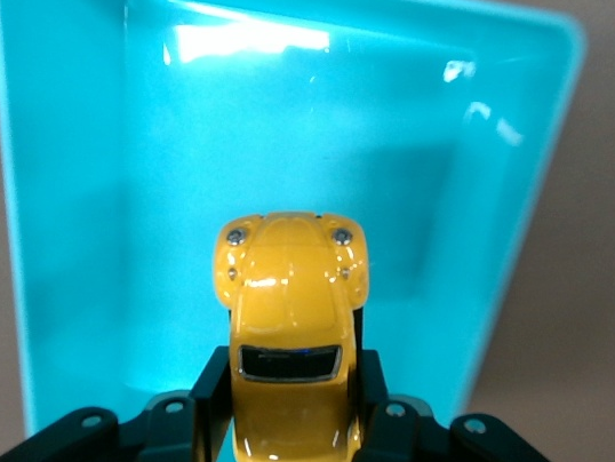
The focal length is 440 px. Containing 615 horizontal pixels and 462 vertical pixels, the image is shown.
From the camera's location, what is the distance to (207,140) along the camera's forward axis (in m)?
0.296

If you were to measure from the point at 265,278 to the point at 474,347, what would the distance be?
16.1cm

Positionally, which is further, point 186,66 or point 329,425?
point 186,66

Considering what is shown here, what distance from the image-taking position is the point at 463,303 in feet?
0.874

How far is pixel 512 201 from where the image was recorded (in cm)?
22.6

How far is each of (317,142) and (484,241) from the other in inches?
4.83

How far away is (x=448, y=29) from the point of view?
9.38 inches

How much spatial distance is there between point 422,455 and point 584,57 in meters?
0.271

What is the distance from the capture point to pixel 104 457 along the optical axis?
4.22 inches

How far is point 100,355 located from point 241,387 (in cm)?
23.1

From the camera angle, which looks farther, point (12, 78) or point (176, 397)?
point (12, 78)

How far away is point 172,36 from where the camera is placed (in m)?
0.274

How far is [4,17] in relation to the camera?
0.187 meters

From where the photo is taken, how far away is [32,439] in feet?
0.345

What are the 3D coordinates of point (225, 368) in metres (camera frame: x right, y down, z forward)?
(-0.027, 0.045, 0.147)

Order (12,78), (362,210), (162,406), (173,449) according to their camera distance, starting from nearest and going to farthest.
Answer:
(173,449) → (162,406) → (12,78) → (362,210)

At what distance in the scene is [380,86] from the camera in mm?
278

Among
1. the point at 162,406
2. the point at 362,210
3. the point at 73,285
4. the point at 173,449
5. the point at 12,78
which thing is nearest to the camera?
the point at 173,449

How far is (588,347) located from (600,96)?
193mm

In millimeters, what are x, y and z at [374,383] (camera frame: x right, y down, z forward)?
(20, 46, 135)

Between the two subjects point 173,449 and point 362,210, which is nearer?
point 173,449

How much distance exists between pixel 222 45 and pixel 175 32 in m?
0.029

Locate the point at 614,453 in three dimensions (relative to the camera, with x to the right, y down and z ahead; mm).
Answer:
(267, 193, 376)
